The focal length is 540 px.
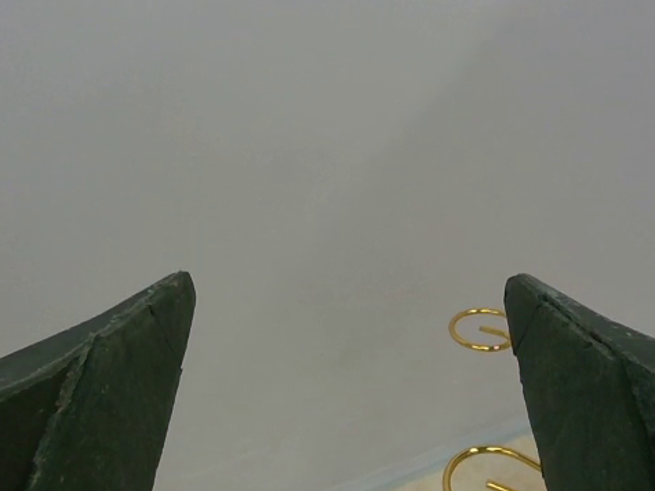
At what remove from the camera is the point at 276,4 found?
1.366ft

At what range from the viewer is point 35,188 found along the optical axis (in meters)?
0.417

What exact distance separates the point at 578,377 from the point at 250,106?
1.266 ft

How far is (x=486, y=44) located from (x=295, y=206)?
23.2 cm

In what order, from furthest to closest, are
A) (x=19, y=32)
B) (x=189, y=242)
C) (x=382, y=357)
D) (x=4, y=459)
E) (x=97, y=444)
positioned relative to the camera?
(x=382, y=357)
(x=189, y=242)
(x=19, y=32)
(x=97, y=444)
(x=4, y=459)

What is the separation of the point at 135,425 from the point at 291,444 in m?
0.521

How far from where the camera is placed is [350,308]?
55.6 centimetres

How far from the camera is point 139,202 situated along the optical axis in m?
0.447

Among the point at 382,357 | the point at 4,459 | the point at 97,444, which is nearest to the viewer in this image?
the point at 4,459

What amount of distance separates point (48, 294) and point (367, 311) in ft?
0.967

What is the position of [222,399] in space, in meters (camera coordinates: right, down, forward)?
(-0.105, 0.153, 0.551)

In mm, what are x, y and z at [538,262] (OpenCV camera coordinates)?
(243, 20, 613)

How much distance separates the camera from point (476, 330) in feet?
2.049

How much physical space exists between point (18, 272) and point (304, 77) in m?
0.280

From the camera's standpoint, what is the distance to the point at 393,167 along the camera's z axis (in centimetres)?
50.8

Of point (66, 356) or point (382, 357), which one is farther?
point (382, 357)

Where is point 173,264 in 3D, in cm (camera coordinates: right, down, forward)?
(-13.5, 1.6, 47.7)

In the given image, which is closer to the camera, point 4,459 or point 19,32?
point 4,459

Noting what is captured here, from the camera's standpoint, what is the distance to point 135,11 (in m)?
0.389

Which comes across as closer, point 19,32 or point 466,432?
point 19,32

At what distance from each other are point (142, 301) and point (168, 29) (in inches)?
13.31

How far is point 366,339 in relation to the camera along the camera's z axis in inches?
22.76

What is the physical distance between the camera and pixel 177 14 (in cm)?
39.7
